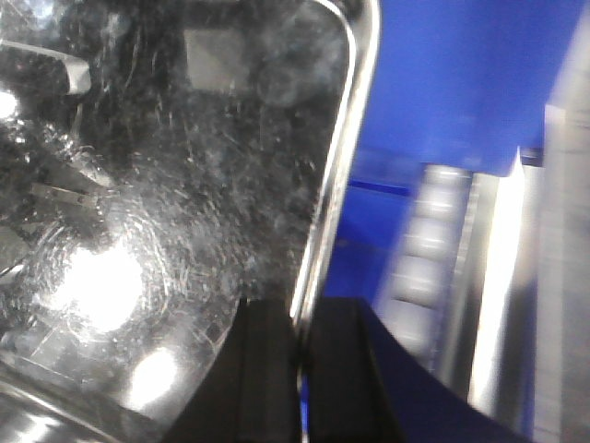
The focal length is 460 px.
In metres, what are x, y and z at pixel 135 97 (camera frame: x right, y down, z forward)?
(-0.059, -0.040, 0.169)

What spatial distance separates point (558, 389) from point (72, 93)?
0.268 meters

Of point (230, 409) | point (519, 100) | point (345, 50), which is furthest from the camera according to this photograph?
point (519, 100)

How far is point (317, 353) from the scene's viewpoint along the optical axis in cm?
9.2

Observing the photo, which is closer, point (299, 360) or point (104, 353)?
point (299, 360)

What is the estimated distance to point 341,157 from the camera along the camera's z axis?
14.4 cm

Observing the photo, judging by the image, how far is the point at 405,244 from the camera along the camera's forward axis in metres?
0.339

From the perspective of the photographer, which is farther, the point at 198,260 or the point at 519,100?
the point at 519,100

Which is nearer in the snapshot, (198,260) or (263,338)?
(263,338)

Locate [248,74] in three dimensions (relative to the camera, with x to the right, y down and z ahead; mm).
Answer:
(-16, -45, 158)

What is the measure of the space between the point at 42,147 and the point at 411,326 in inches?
9.17

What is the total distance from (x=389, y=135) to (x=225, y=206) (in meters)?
0.226

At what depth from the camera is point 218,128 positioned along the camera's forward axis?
0.161m

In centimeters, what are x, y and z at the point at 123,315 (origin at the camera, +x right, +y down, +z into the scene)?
(-6.0, 3.8, 16.0)

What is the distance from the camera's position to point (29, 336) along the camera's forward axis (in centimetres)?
17.5

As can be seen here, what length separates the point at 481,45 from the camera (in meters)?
0.259

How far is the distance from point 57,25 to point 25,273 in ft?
0.314

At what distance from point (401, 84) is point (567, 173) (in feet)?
0.399

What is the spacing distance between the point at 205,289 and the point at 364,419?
0.291ft

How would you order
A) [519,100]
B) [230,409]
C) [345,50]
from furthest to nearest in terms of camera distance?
[519,100], [345,50], [230,409]

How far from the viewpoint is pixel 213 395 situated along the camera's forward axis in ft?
0.260

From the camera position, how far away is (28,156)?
0.184 meters

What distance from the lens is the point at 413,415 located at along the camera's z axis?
0.225 ft
